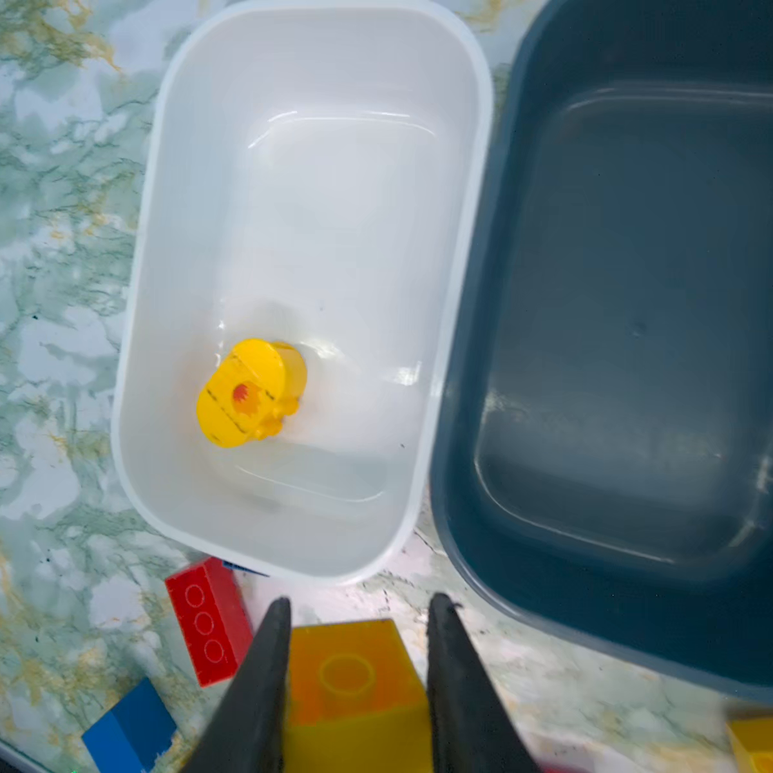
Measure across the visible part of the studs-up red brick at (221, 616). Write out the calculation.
Physical span ≈ 4.0 cm
Edges: (182, 631), (244, 609)
Span in pixels = √((244 − 182)² + (631 − 609)²) = 66 px
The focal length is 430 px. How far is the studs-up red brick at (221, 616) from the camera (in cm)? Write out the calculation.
Depth = focal length × physical span ÷ span in pixels = 430 × 4.0 ÷ 66 = 26.1 cm
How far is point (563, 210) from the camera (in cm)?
22.2
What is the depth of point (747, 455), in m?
0.200
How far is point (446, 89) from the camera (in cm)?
20.6
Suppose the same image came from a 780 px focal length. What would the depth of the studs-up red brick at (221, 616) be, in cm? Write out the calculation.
Depth = focal length × physical span ÷ span in pixels = 780 × 4.0 ÷ 66 = 47.3 cm
